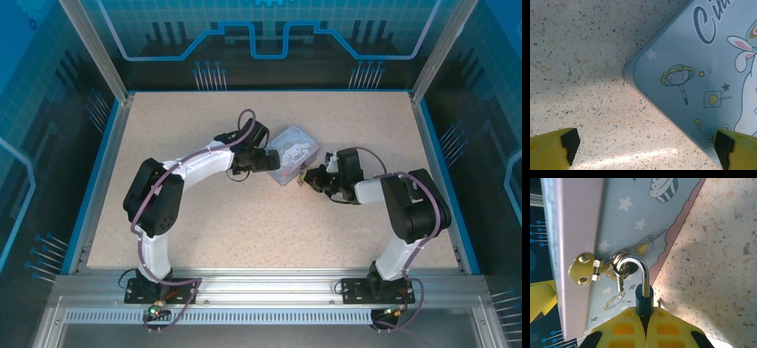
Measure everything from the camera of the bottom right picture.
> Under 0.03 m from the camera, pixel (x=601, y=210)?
no
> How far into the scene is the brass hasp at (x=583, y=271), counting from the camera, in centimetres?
7.7 cm
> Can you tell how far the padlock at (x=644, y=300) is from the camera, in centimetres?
7.9 cm
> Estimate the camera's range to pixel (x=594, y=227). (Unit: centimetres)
6.6 cm
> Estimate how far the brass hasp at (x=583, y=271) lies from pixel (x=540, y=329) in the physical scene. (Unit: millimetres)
768 mm
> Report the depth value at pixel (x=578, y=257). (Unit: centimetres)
7.2 cm
